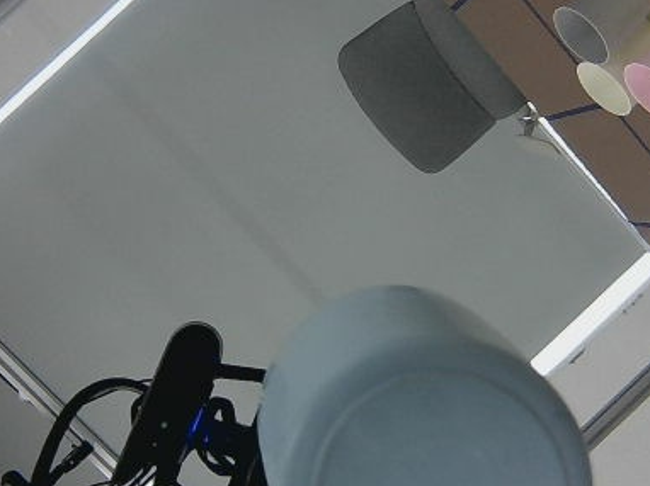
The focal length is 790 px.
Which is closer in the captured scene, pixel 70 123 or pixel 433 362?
pixel 433 362

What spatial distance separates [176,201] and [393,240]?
629mm

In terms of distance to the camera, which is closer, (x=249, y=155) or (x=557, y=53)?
(x=557, y=53)

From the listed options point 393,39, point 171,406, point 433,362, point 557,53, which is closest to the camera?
point 433,362

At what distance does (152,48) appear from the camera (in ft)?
6.999

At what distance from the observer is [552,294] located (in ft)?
7.751

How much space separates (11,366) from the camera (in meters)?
1.259

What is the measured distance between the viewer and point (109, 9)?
2.093 meters

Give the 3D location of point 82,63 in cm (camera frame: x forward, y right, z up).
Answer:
(211.5, -64.8, 48.0)

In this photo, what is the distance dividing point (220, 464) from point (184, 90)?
75.69 inches

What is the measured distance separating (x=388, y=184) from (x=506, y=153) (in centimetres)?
35.5

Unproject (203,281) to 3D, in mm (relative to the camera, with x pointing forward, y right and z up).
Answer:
(2232, -345, -109)

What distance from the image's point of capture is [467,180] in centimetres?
227.9

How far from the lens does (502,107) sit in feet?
6.271

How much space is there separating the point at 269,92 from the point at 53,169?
0.623m

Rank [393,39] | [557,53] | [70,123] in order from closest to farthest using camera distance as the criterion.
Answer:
[557,53] < [393,39] < [70,123]

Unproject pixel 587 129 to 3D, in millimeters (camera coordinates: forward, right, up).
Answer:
(1204, 403, 173)

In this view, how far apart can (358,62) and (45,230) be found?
96.3 cm

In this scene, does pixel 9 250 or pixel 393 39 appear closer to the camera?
pixel 393 39

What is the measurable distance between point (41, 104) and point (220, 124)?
47.5 centimetres

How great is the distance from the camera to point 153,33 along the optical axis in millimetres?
2129

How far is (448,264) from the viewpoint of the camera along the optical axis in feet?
7.582

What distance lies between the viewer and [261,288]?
2255mm
